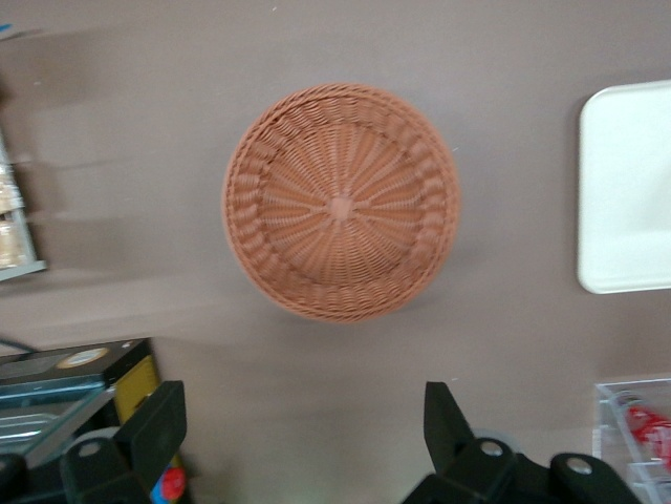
> How much more forward travel do the fingers need to be level with the basket at x=341, y=204? Tell me briefly.
Something like 397mm.
> Before grasping the basket at x=341, y=204, what lateral and vertical alignment move is needed? Tell me briefly.
18mm right and 59mm up.
